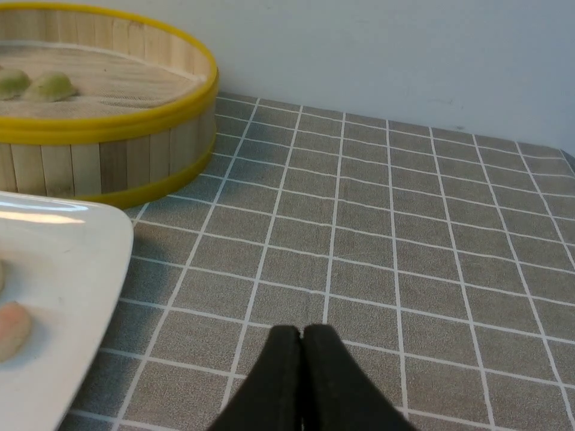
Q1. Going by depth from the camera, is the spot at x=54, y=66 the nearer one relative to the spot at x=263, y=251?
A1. No

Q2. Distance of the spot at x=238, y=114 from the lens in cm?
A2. 55.1 cm

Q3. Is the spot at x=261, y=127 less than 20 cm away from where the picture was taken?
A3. No

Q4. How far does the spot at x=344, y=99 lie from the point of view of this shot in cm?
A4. 58.7 cm

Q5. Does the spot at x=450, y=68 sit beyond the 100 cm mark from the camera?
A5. No

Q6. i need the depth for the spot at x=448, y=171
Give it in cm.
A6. 51.4 cm

